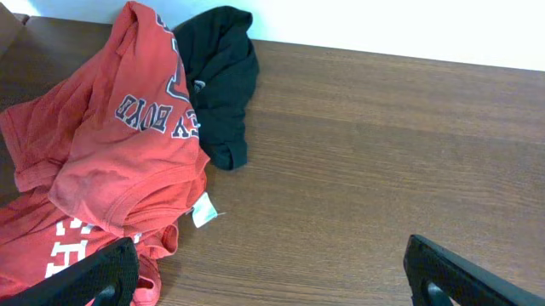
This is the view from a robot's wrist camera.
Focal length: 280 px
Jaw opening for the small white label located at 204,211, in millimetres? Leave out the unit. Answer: 30
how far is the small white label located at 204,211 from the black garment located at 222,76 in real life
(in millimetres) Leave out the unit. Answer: 198
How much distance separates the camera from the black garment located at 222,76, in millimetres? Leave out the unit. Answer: 413
